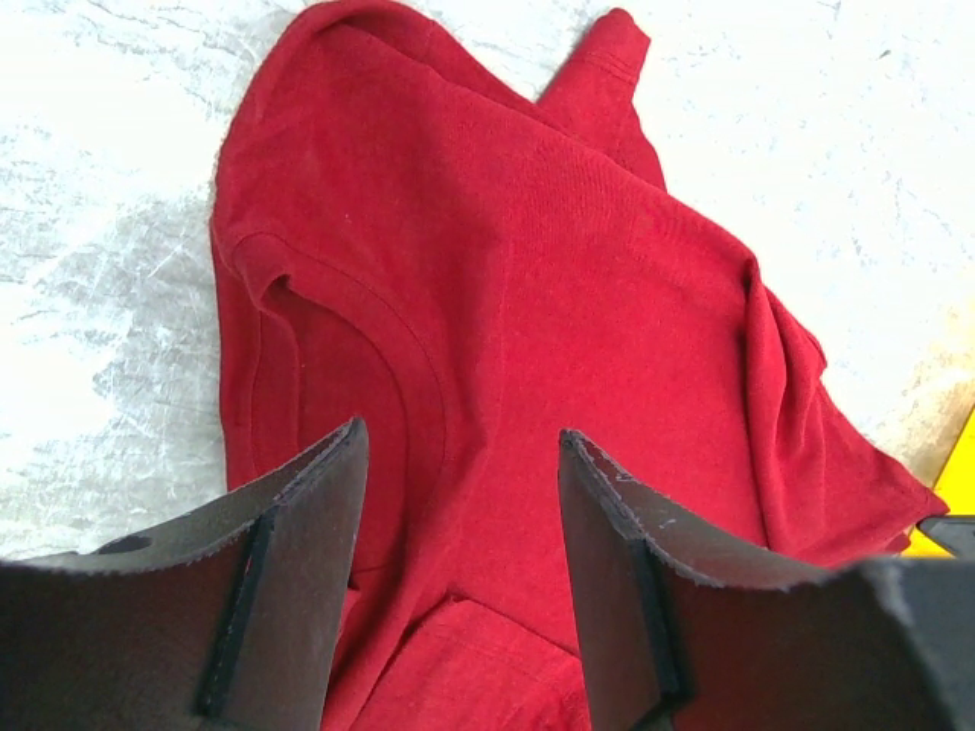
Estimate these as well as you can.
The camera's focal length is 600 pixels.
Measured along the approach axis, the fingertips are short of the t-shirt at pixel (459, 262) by 12.8 cm.
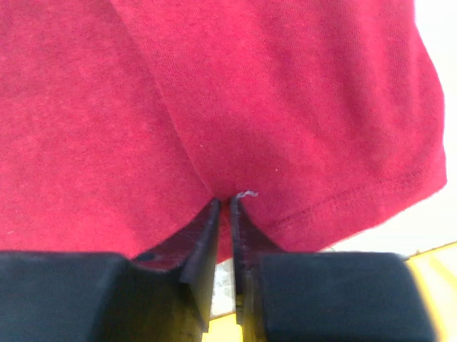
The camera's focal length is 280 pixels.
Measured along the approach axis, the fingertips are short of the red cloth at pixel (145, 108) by 1.6 cm.
